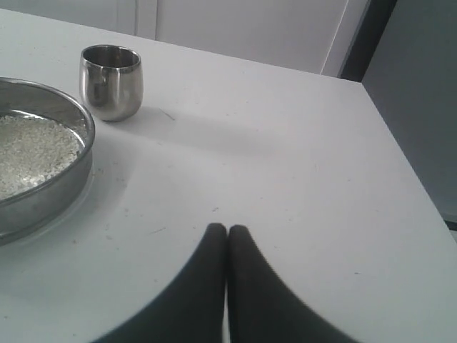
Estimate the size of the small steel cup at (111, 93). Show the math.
Real size: about 10.1 cm
Opposite edges: (111, 46), (111, 121)
Size in pixels = 121 - 46 = 75 px
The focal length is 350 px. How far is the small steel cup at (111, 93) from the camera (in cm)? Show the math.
Distance = focal length * real size / size in pixels = 350 * 10.1 / 75 = 47.1 cm
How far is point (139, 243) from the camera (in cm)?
33.0
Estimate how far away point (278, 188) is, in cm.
42.9
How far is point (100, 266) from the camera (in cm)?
30.4
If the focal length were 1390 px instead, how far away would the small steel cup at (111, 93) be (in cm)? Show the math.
Distance = focal length * real size / size in pixels = 1390 * 10.1 / 75 = 187.2 cm
